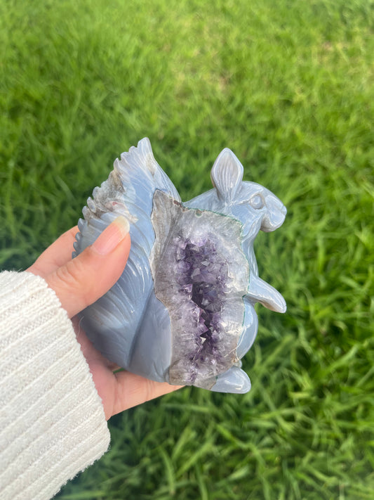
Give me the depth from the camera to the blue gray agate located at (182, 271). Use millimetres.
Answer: Somewhere near 354 mm.
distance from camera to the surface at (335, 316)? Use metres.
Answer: The depth is 0.490 m.
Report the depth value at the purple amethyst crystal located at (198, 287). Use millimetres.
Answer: I'd say 356 mm.
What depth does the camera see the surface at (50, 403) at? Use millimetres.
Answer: It's 333 mm away.
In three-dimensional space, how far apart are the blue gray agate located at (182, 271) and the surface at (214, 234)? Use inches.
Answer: Approximately 1.1 in.
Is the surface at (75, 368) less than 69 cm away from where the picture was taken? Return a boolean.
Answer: True
